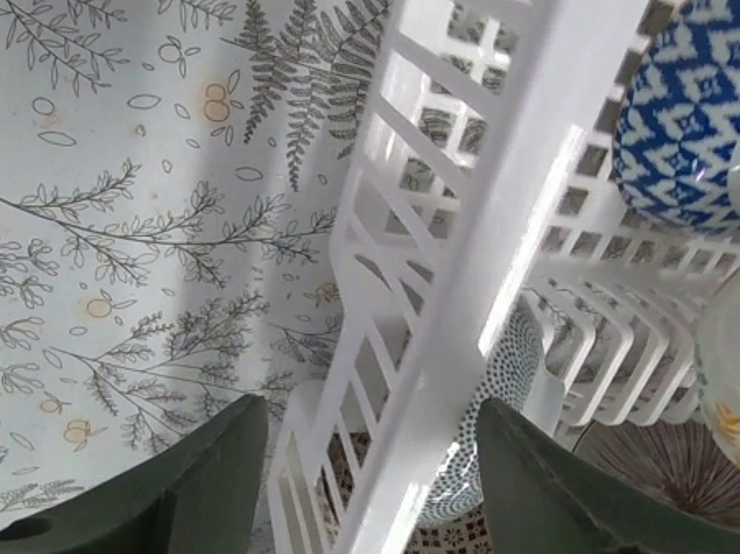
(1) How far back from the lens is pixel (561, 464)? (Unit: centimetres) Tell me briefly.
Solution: Roughly 9.7cm.
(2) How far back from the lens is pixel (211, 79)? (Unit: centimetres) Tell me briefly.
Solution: Roughly 23.4cm.
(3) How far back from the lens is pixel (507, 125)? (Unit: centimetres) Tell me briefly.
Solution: Roughly 11.1cm.
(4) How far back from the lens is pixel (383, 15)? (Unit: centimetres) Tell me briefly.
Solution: Roughly 24.1cm.
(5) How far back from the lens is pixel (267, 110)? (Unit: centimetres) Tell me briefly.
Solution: Roughly 24.6cm.
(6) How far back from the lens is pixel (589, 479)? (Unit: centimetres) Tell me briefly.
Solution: Roughly 9.1cm.
